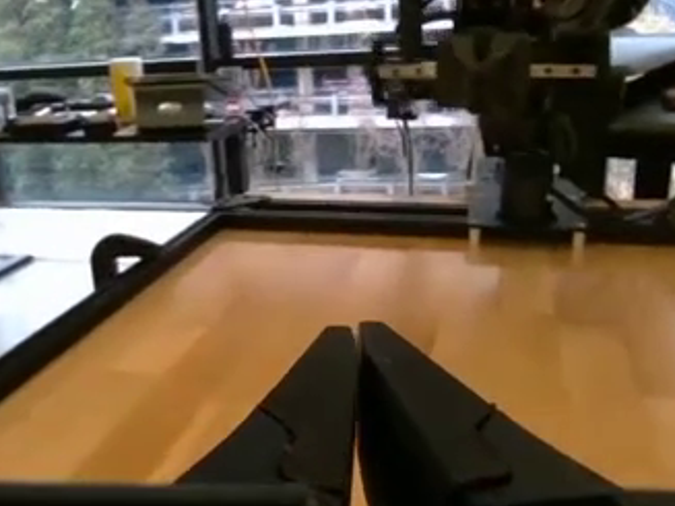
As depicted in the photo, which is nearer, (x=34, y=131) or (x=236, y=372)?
(x=236, y=372)

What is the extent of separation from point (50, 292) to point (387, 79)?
8.962 ft

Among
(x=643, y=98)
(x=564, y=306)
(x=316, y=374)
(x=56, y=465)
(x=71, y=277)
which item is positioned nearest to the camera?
(x=316, y=374)

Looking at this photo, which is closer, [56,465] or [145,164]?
[56,465]

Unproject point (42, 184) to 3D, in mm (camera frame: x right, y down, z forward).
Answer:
(-1751, -403, 3835)

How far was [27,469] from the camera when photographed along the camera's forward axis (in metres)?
0.390

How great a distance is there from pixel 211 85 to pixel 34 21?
1.999 metres

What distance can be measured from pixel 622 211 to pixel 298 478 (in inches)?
30.76

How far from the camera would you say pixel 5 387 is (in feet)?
1.555

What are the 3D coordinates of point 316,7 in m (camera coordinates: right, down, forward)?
(-0.108, -1.222, 3.292)

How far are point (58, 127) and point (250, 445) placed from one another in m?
2.359

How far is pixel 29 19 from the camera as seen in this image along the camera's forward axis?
11.620 feet

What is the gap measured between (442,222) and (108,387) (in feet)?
1.418

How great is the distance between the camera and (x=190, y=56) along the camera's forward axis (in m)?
3.451

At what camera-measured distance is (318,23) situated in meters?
3.316

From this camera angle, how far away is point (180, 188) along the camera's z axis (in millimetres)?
3697

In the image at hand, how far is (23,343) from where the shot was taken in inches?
19.95

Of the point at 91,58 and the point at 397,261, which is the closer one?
the point at 397,261

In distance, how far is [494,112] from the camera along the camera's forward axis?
529mm

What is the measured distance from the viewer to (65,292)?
2.928 metres

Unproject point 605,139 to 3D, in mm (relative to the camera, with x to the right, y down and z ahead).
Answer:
(412, -176, 1053)

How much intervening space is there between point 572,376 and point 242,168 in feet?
7.050

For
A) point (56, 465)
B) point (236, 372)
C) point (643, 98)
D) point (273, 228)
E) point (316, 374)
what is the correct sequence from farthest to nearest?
point (643, 98) > point (273, 228) > point (236, 372) > point (56, 465) > point (316, 374)
